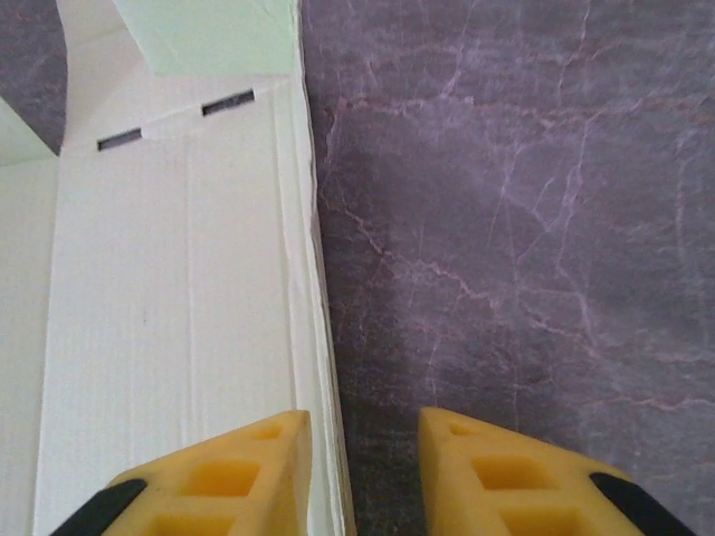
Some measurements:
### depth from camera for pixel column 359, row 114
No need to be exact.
0.13 m or so.

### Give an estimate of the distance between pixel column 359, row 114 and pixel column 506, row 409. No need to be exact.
0.09 m

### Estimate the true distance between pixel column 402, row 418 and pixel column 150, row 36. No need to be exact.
Just about 0.13 m.

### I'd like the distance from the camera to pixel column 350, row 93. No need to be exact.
0.14 m, roughly.

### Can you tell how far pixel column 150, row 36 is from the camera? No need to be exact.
About 0.13 m.

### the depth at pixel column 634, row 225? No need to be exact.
Around 0.10 m.

